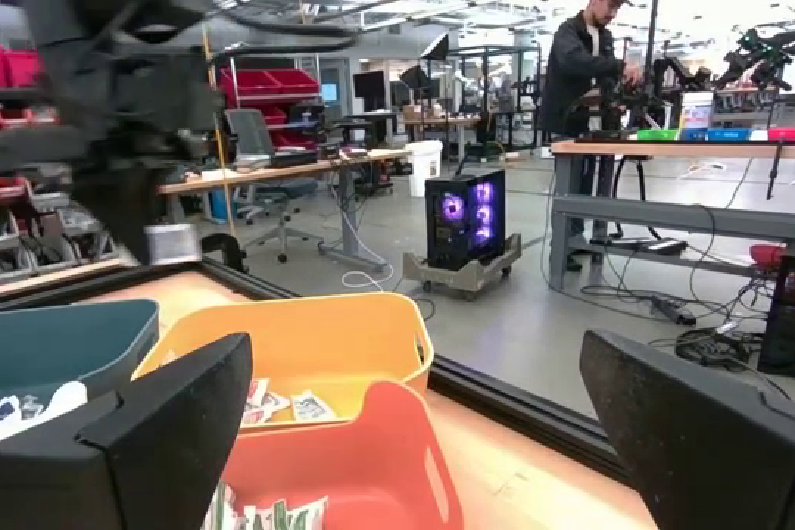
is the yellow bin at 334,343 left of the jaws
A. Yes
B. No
A. Yes
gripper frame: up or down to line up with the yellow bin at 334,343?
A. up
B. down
B. down
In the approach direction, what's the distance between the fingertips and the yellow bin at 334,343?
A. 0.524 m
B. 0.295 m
B. 0.295 m
